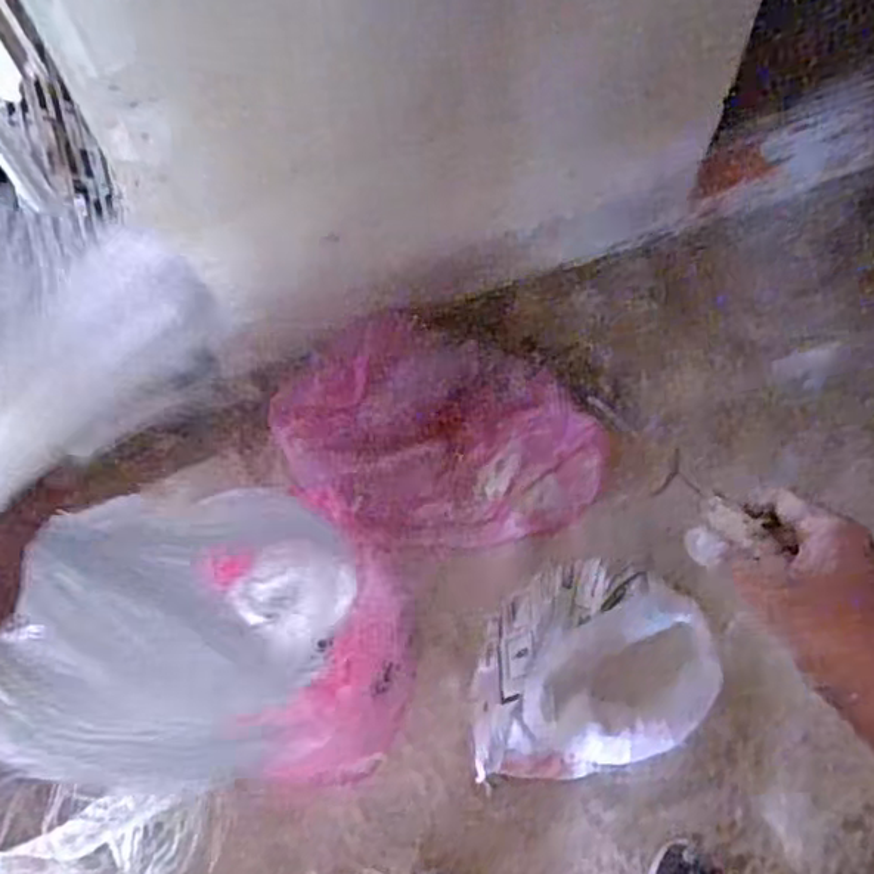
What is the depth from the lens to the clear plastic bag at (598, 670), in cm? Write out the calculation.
Edge pixels: (472, 677), (724, 677)
Physical size parallel to the image plane: about 39.0 cm
Size in the image = 724 - 472 = 252 px
Focal length: about 880 px
Depth = focal length * physical size / size in the image = 880 * 39.0 / 252 = 136.2 cm
